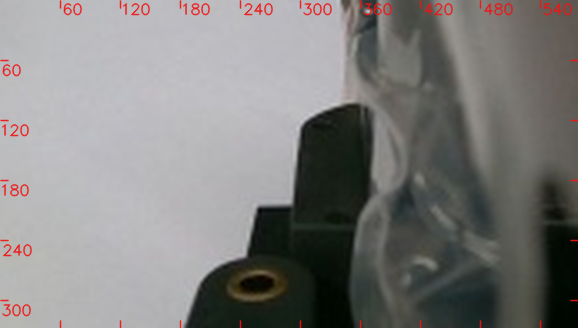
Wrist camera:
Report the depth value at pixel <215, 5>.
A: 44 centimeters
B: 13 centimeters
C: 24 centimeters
A
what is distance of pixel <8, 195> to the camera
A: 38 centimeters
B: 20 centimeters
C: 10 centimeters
A
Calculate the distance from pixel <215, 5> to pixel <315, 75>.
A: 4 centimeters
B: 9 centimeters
B
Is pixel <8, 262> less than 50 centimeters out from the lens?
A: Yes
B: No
A
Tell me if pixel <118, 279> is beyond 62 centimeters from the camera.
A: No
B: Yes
A
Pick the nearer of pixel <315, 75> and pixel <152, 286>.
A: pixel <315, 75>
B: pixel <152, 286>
B
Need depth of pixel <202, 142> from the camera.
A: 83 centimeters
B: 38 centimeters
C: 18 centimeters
B
